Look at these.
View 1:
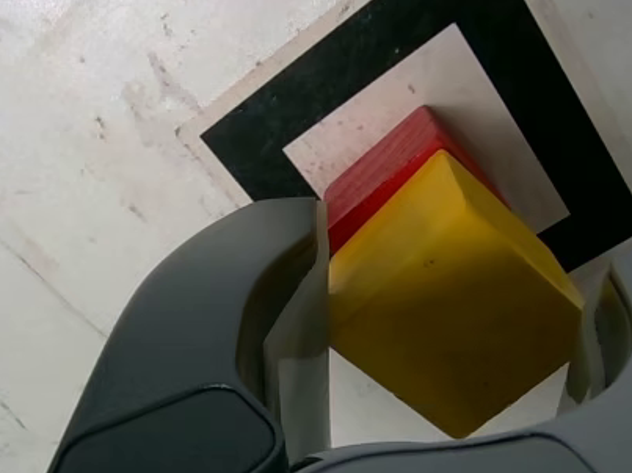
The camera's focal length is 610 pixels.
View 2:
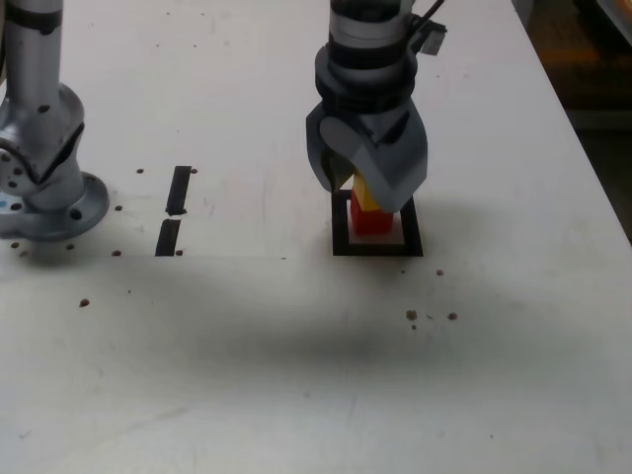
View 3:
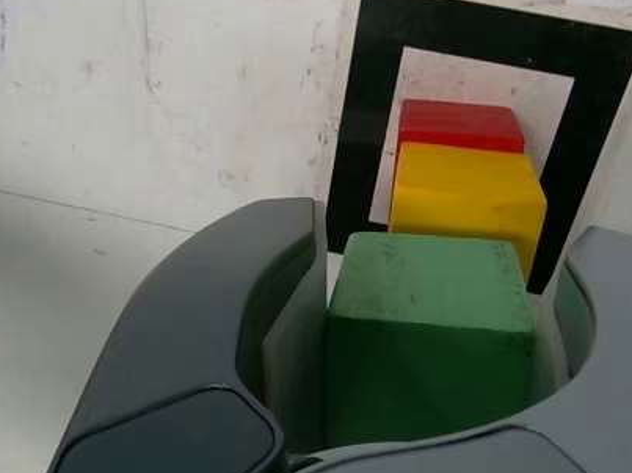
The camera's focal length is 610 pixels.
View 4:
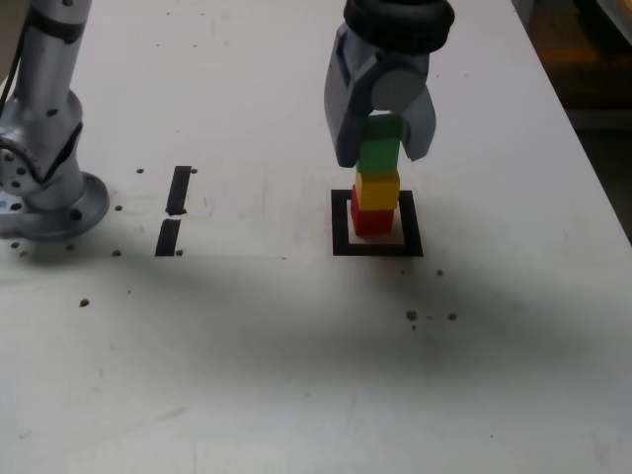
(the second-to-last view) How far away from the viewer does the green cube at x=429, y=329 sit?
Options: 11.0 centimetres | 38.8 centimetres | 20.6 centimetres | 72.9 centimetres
11.0 centimetres
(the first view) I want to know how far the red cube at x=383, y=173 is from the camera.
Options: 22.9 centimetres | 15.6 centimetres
15.6 centimetres
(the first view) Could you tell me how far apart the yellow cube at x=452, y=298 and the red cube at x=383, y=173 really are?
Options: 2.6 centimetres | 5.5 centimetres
5.5 centimetres
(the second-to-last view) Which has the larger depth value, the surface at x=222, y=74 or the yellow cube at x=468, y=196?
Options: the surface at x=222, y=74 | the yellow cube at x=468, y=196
the surface at x=222, y=74
